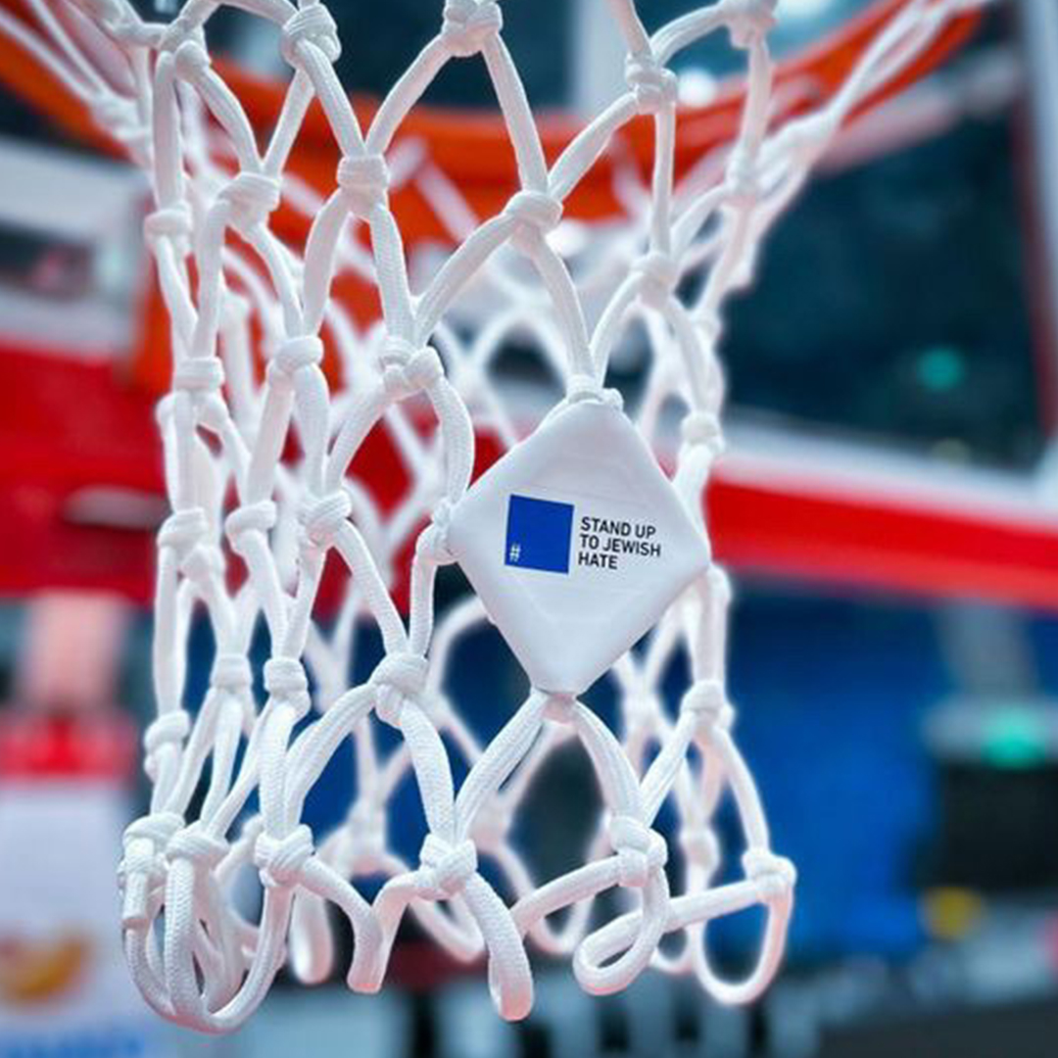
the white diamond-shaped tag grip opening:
9.1 cm.
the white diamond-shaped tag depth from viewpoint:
64.7 cm.
